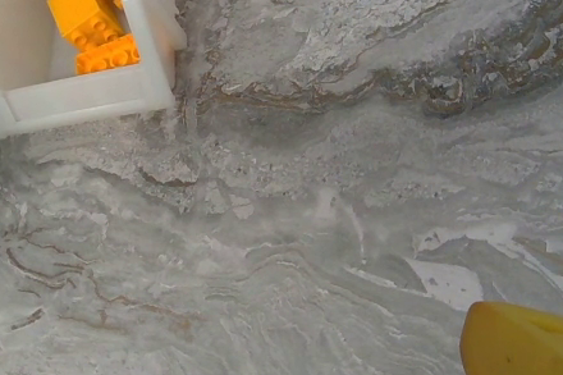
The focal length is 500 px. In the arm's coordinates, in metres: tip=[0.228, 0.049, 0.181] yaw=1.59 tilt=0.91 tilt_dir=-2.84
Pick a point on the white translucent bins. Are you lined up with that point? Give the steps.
White translucent bins: pixel (88, 96)
Spot straight below the gripper: (337, 348)
Error right in the picture ≈ -0.123 m
Error up in the picture ≈ 0.141 m
Picture right, in the arm's axes = (cos(yaw), sin(yaw)) = (cos(1.59), sin(1.59)) = (-0.019, 1.000)
Picture up, in the arm's axes = (-sin(yaw), cos(yaw)) = (-1.000, -0.019)
Move = error right × picture right + error up × picture up = -0.123 × (-0.019, 1.000) + 0.141 × (-1.000, -0.019) = (-0.139, -0.126) m
New position = tip + move = (0.228, 0.049) + (-0.139, -0.126) = (0.089, -0.077) m
Length of the move = √((-0.139)² + (-0.126)²) = 0.188 m
Lined up (within 0.02 m)? 0.188 ≥ 0.02, so no
